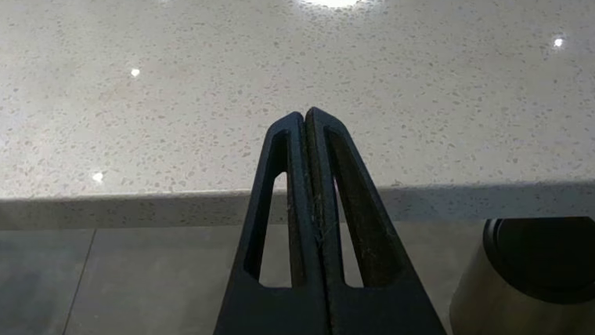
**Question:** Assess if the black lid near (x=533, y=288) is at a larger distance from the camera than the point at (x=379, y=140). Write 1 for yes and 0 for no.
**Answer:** 1

